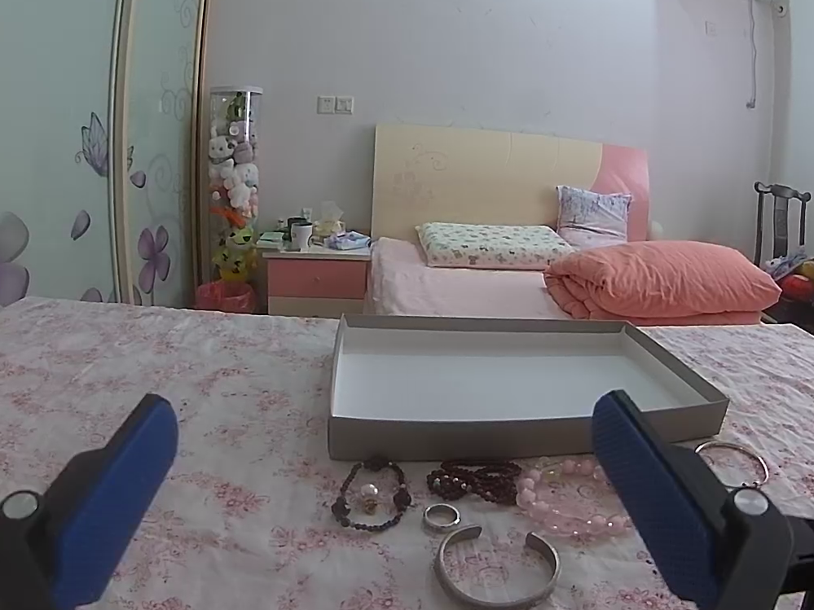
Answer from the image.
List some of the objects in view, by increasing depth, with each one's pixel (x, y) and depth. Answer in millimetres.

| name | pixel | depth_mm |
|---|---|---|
| silver ring | [437, 517] | 270 |
| pink bead bracelet | [569, 498] | 285 |
| dark beaded bracelet | [495, 481] | 300 |
| gray rectangular tray | [403, 388] | 428 |
| green patterned pillow | [448, 245] | 2051 |
| pink nightstand | [318, 281] | 2169 |

